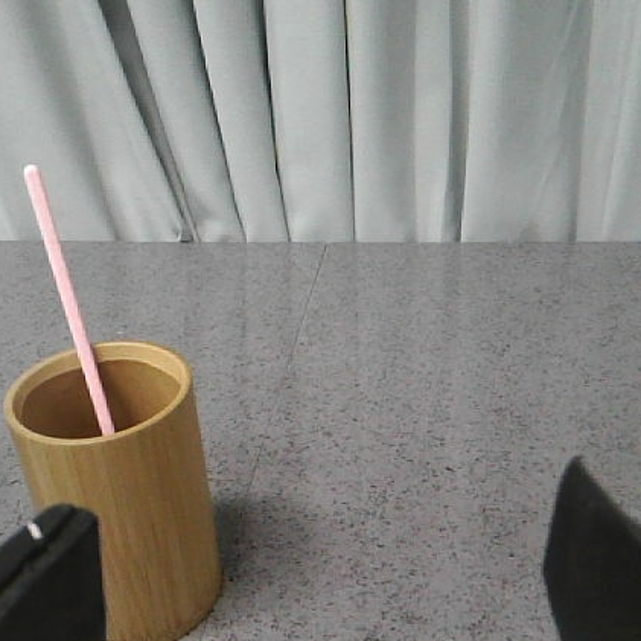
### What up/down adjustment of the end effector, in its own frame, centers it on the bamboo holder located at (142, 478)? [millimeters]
down by 93

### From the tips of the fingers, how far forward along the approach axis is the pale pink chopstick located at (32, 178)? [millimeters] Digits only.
255

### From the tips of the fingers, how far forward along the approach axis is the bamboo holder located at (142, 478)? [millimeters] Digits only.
180

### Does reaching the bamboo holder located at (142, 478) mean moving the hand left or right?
left

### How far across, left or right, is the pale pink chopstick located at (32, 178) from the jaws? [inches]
left by 5.1

